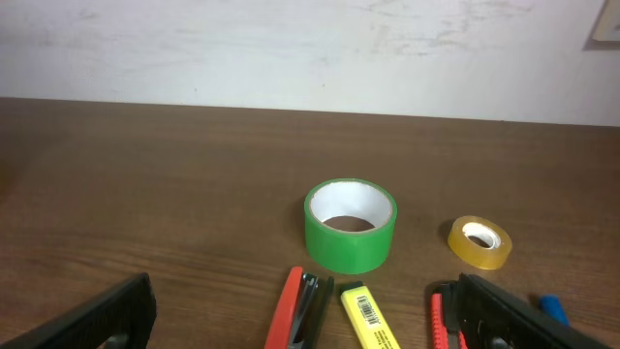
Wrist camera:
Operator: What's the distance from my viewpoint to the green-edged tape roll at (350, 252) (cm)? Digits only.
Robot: 28.0
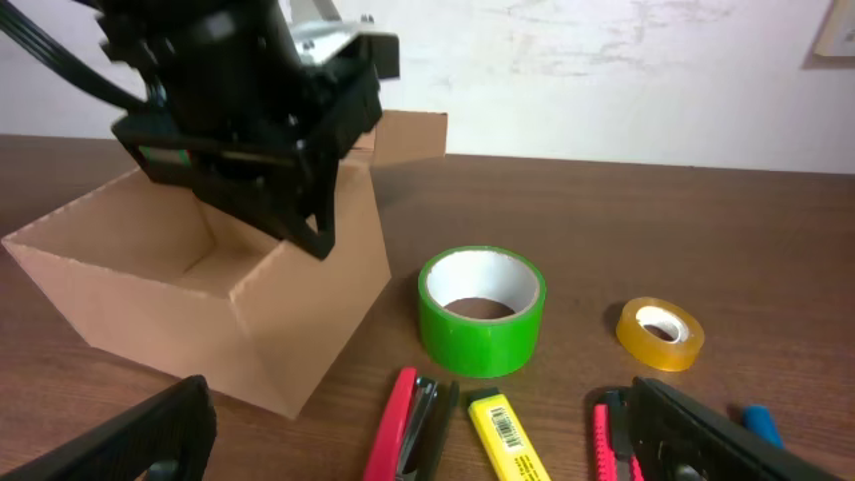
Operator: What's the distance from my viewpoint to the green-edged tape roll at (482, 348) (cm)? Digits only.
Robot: 28.0
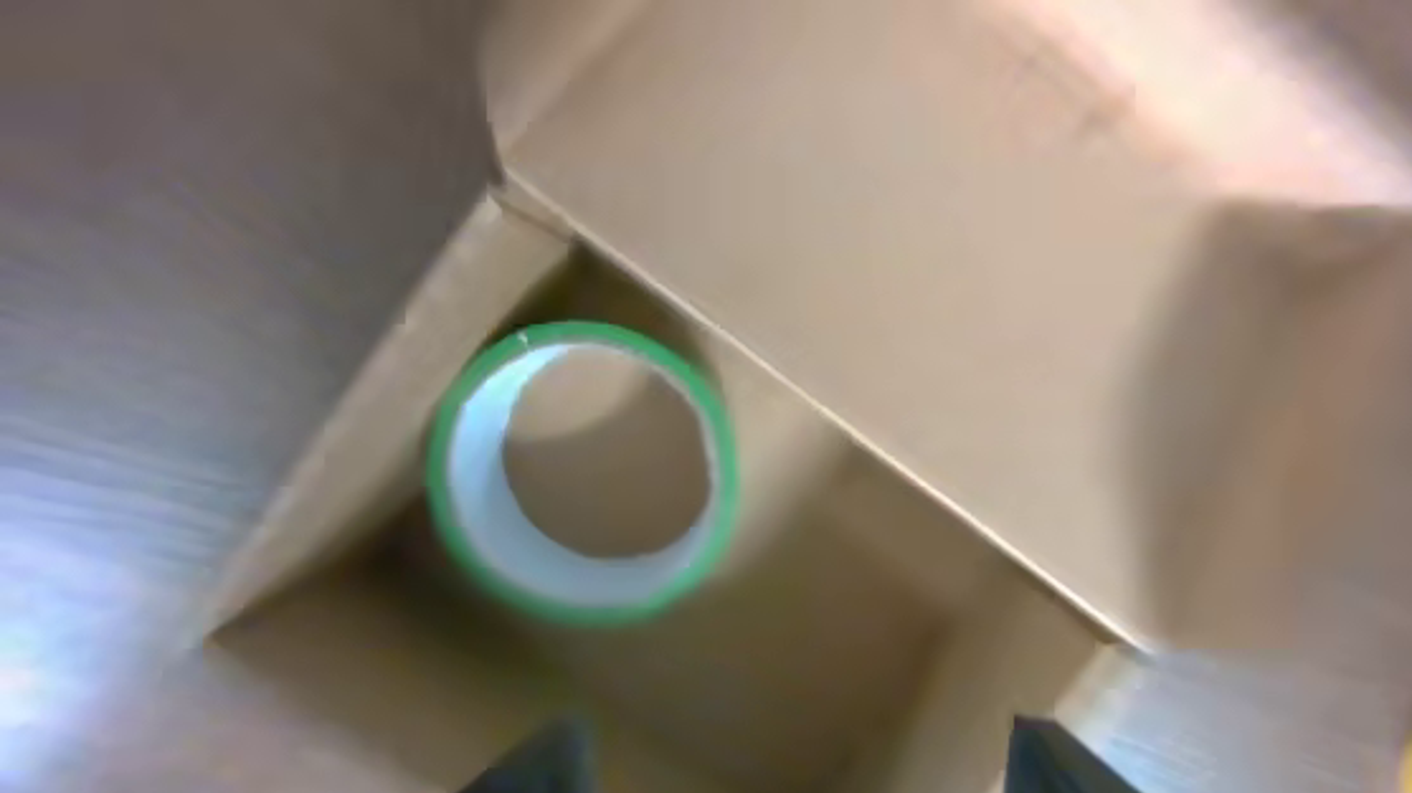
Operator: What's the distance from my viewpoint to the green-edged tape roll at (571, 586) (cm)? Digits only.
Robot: 28.0
